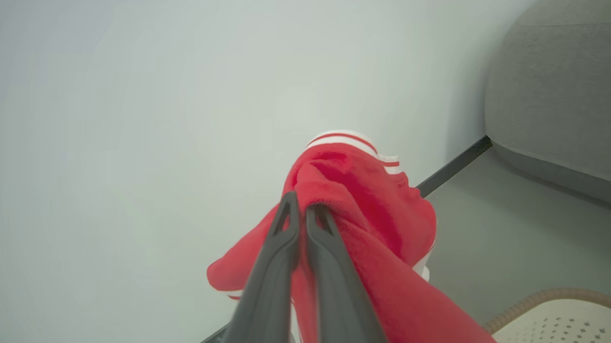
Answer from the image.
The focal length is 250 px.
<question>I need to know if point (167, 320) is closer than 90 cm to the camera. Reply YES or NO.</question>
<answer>YES</answer>
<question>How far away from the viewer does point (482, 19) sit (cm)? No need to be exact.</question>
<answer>44 cm</answer>
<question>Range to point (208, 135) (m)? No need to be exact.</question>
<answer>0.34 m</answer>
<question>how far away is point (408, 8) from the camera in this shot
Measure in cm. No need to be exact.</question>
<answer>37 cm</answer>
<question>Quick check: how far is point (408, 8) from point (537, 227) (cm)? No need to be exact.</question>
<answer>46 cm</answer>
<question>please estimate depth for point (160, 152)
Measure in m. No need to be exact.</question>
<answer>0.33 m</answer>
